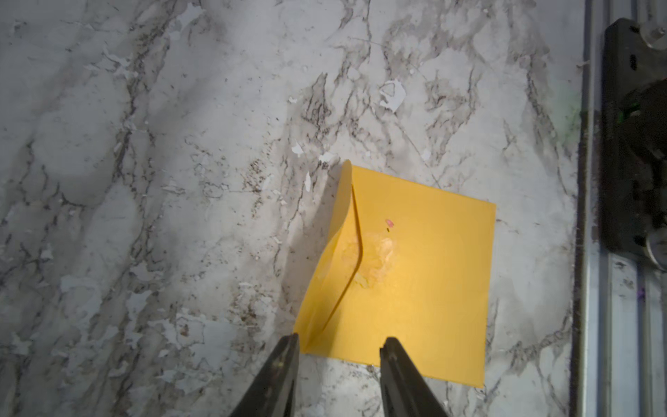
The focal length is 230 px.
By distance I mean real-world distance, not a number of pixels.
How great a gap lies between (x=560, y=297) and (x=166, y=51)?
0.311 m

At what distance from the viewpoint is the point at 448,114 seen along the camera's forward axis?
17.8 cm

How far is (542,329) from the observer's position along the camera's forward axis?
151 mm

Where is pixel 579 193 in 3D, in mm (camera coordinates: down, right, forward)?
(-11, 187, 176)

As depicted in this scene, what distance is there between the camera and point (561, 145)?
0.185 meters

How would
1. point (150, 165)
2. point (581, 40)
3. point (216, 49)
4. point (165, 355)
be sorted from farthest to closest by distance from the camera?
point (581, 40) → point (216, 49) → point (150, 165) → point (165, 355)

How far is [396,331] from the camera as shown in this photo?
0.138 meters

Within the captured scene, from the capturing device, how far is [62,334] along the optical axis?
12.0 cm

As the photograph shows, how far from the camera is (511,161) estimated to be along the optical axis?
0.176 metres

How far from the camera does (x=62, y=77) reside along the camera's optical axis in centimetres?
15.0

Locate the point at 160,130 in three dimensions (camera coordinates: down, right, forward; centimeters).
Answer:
(-4.6, -10.9, 14.9)

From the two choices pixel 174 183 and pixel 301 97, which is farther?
pixel 301 97

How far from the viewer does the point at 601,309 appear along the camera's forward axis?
0.155m

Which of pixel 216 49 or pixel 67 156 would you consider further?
pixel 216 49

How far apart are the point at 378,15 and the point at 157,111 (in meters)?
0.176

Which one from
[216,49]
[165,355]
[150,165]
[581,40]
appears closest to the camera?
[165,355]

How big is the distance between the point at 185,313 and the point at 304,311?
6.5 centimetres

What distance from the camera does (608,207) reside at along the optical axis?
168mm

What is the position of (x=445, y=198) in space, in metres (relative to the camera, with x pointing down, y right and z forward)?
(-0.006, 0.076, 0.158)

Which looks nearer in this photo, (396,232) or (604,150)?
(396,232)

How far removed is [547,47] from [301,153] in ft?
0.773

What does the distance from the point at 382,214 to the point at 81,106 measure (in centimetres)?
19.7

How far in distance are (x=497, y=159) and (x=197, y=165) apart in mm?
209
